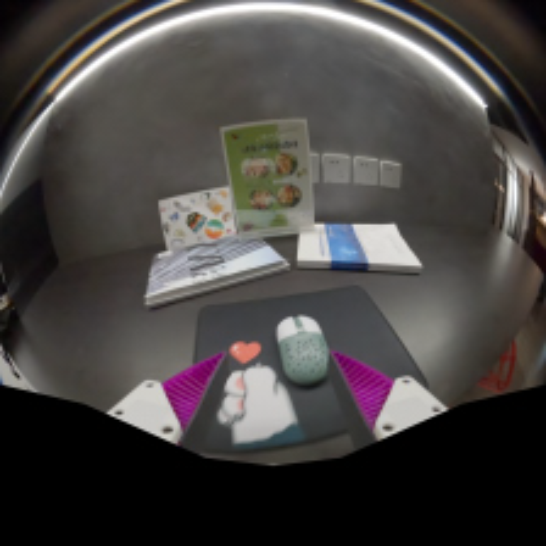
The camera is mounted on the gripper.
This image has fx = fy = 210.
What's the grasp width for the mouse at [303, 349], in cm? I'd estimate 5.6 centimeters.
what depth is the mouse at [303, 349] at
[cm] Approximately 23.6 centimeters.
